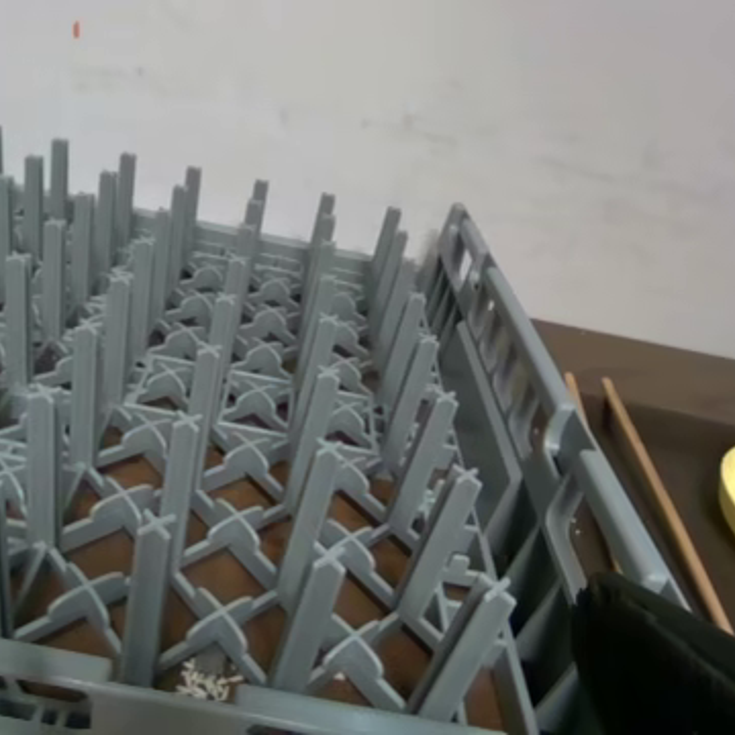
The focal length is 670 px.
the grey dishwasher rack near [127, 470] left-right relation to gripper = left
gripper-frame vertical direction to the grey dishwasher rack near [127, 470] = down
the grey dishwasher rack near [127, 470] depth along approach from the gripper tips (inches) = 8.3
